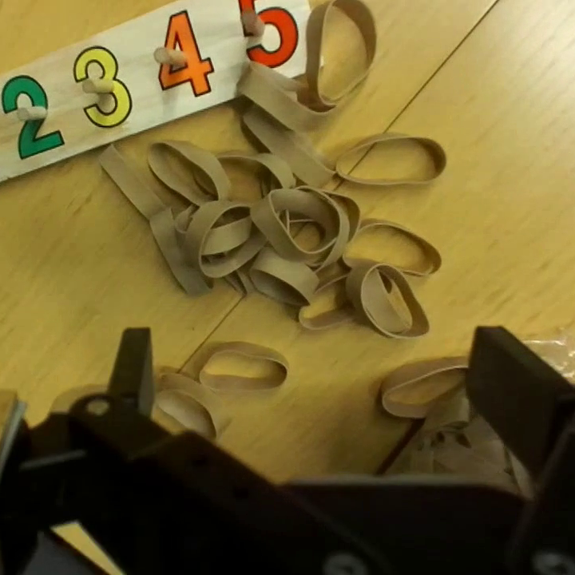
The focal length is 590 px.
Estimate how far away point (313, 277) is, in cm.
32.0
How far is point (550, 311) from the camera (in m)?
0.31
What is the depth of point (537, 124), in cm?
28.3
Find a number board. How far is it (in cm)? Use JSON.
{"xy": [62, 112], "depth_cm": 31.5}
